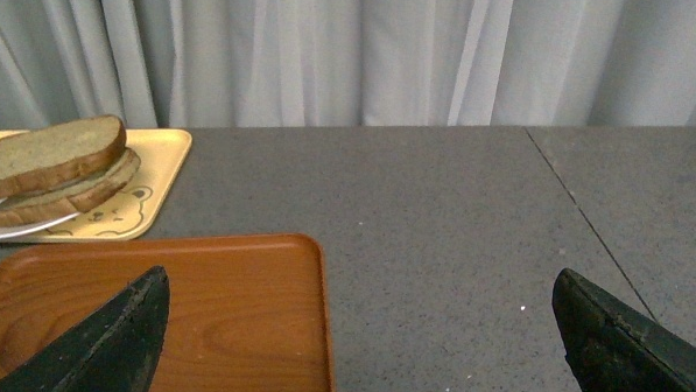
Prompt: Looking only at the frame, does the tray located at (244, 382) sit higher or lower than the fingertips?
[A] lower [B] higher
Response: A

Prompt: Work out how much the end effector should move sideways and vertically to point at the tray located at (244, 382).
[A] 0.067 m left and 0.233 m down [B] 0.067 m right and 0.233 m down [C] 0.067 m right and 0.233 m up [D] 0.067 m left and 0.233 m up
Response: A

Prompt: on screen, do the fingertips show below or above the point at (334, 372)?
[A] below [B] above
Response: B

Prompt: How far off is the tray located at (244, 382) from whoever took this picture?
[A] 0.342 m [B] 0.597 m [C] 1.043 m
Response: A

